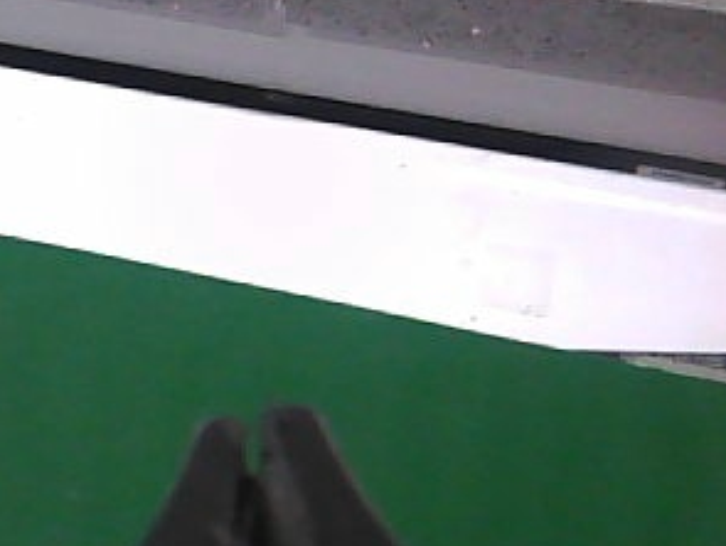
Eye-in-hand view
Of point (478, 89) and point (345, 394), the one with the larger depth is point (478, 89).
Measured from the camera, point (116, 537) is 33 cm away.
In this image, the depth of point (582, 291) is roughly 52 cm.
The camera sees point (633, 1) at a depth of 52 cm.
Measured point to point, point (345, 394) and point (478, 89) are 25 cm apart.
The depth of point (20, 448) is 35 cm.
Relative to the camera, point (40, 407) sits at a depth of 37 cm.
